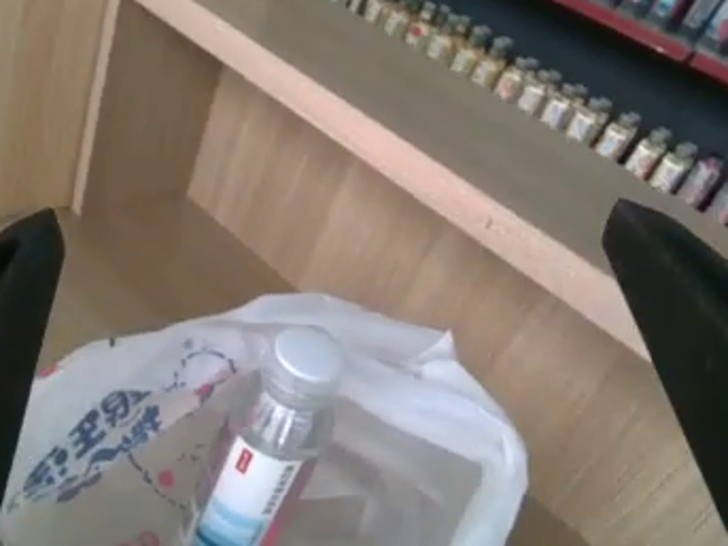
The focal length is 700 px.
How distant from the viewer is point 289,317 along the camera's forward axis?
362 mm

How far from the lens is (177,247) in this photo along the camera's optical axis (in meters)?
0.636

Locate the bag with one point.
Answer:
(109, 447)

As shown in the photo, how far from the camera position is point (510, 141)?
17.71 inches

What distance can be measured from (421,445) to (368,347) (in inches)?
2.72

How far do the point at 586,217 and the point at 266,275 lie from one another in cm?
34.2

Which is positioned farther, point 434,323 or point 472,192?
point 434,323

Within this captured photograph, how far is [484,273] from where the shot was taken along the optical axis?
0.541m

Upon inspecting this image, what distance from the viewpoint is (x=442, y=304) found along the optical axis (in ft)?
1.878

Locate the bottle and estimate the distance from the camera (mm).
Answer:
(264, 453), 324 mm

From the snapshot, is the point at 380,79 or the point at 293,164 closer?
the point at 380,79

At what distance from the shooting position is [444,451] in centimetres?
39.6

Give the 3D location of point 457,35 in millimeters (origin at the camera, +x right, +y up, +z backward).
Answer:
(243, 641, -1900)

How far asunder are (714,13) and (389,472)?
1.595 meters

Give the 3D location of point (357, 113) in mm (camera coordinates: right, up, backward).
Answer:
(-5, 93, -404)

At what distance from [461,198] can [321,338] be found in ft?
0.361

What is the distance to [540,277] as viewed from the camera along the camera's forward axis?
1.182 feet

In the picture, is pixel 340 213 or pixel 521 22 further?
pixel 521 22

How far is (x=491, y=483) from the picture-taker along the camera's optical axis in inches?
14.48
